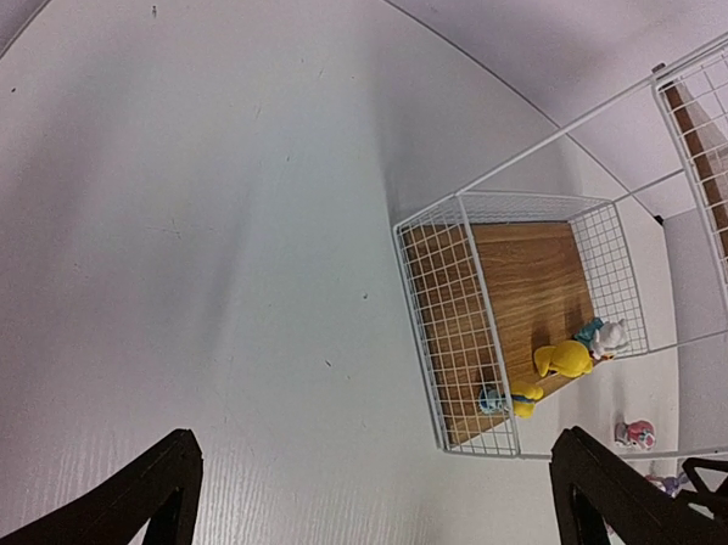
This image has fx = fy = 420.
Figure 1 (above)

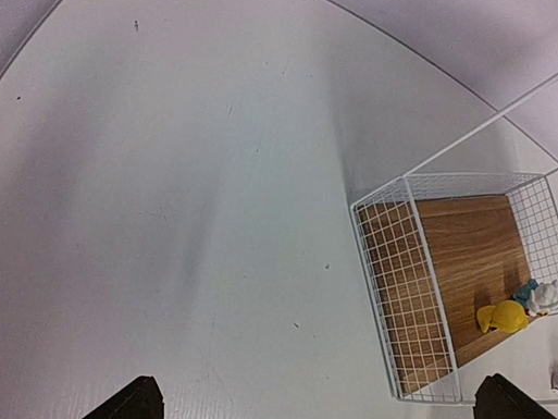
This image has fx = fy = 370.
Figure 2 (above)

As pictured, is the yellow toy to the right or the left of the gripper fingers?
right
